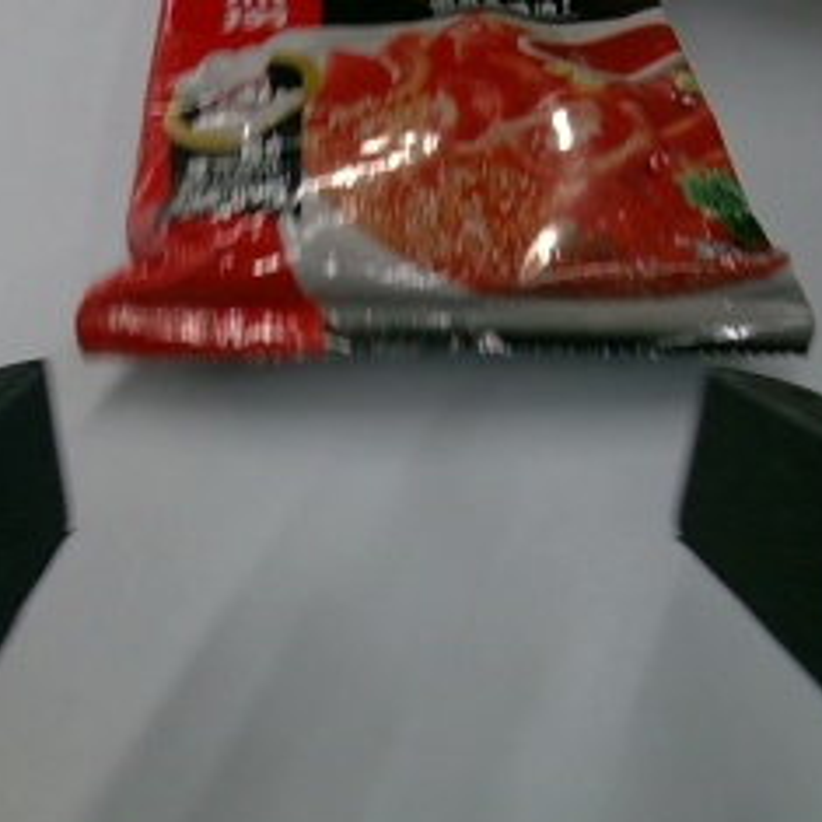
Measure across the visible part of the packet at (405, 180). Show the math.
Physical size: about 14.1 cm
Opposite edges: (138, 180), (736, 180)
Size in pixels = 736 - 138 = 598 px
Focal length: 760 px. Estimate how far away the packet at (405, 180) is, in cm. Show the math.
Distance from the camera = focal length * physical size / size in pixels = 760 * 14.1 / 598 = 17.9 cm
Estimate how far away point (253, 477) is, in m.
0.163
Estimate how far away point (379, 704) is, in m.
0.137
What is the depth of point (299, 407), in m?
0.173
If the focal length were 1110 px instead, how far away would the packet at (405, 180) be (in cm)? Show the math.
Distance from the camera = focal length * physical size / size in pixels = 1110 * 14.1 / 598 = 26.2 cm
